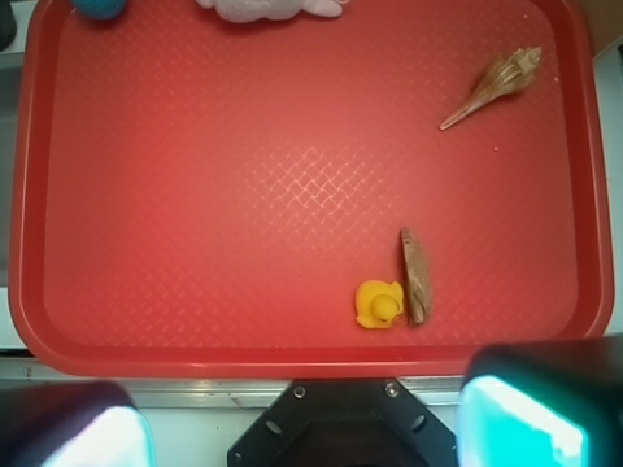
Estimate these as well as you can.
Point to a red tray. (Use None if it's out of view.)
column 238, row 199
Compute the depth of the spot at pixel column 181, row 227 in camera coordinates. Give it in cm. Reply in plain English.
Somewhere near 30 centimeters.
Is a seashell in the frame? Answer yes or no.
Yes
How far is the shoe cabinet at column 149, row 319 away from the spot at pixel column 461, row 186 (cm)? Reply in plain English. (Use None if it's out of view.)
None
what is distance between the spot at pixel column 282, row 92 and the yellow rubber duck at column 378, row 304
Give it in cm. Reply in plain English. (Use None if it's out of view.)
roughly 16 centimeters
